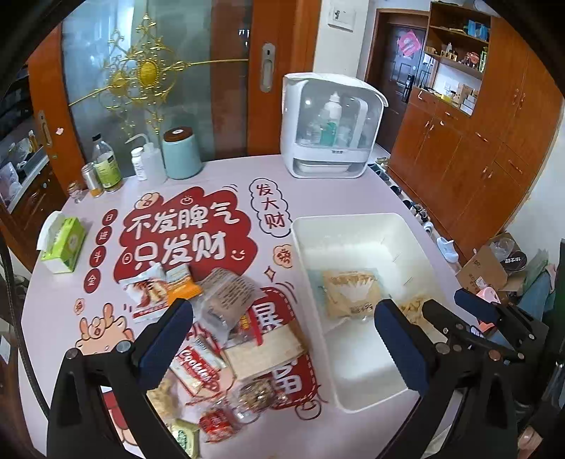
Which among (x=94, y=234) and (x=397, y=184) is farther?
(x=397, y=184)

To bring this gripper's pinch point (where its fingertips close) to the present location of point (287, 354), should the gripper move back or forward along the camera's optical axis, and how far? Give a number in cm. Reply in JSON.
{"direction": "forward", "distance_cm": 16.3}

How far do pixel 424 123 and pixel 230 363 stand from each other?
2.197m

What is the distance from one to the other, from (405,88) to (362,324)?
2949 mm

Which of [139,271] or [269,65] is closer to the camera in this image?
[139,271]

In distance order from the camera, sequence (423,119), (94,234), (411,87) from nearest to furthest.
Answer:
(94,234), (423,119), (411,87)

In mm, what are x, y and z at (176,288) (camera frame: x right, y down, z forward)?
(-152, 71, 283)

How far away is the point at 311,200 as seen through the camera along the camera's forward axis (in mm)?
550

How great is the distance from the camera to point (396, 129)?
2.319 m

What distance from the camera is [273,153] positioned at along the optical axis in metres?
0.715

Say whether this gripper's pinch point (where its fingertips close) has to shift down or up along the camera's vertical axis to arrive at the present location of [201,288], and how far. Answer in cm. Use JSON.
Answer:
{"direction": "down", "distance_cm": 4.0}

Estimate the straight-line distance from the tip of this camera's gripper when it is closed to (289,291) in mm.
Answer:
257

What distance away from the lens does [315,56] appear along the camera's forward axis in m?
0.466

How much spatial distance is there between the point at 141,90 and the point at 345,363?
823 mm

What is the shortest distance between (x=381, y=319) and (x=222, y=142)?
72.6 centimetres

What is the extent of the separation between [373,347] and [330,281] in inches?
5.59

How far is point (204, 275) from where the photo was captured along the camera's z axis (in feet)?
1.262

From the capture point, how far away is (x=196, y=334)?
31.2 centimetres

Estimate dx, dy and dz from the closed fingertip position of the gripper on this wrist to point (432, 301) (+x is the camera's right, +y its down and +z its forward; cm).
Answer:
(13.2, 1.9, 2.0)

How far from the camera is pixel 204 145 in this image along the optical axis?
66.0cm

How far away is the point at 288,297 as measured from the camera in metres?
0.373

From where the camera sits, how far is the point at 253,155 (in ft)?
2.334

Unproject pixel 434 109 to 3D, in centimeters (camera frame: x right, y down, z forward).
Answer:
(134.3, -114.2, 128.8)

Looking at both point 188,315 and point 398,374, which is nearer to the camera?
point 188,315

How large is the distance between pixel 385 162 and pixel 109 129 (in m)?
2.578

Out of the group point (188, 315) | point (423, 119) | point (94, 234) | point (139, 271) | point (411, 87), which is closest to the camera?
point (188, 315)

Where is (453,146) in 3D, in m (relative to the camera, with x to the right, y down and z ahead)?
(1.420, -0.765, 1.235)
